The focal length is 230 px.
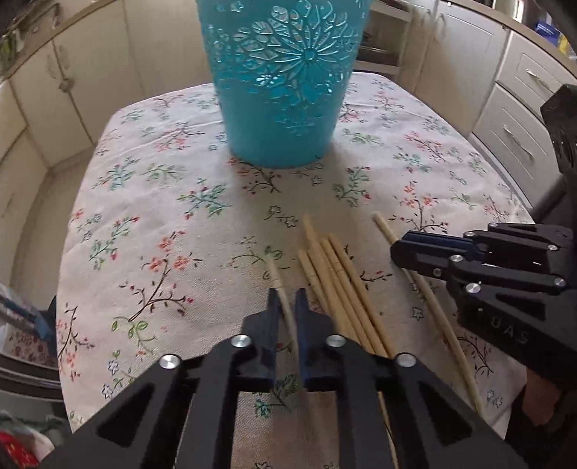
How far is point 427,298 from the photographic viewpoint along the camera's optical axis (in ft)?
0.43

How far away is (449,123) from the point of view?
639mm

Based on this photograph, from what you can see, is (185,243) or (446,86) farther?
(446,86)

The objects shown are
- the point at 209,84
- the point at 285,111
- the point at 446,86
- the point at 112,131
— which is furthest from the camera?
the point at 446,86

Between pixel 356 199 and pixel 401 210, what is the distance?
3.9 centimetres

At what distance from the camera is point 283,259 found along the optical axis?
0.472ft

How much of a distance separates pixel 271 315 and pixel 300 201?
95mm

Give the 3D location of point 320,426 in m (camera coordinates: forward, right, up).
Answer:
(0.088, 0.017, -0.099)

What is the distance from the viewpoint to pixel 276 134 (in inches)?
6.23

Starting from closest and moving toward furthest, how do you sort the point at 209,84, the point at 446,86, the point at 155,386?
the point at 155,386, the point at 209,84, the point at 446,86

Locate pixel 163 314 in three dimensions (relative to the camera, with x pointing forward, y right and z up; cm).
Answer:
(11.8, -7.5, -4.8)

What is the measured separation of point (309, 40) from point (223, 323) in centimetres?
16.6

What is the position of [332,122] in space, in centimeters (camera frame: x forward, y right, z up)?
(17.1, 3.6, 9.1)

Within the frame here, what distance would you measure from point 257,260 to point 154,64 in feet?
3.40

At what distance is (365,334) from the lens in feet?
0.38

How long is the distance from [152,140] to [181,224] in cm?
13.3

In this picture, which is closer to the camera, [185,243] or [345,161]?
[185,243]

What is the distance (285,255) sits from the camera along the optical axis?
145 mm

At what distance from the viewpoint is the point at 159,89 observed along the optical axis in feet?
2.48

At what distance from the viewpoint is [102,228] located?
14.5 cm

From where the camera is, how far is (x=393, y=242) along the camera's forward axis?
0.499ft

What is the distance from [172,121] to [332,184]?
7.90 inches

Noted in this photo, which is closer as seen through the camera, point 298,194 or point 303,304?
point 303,304
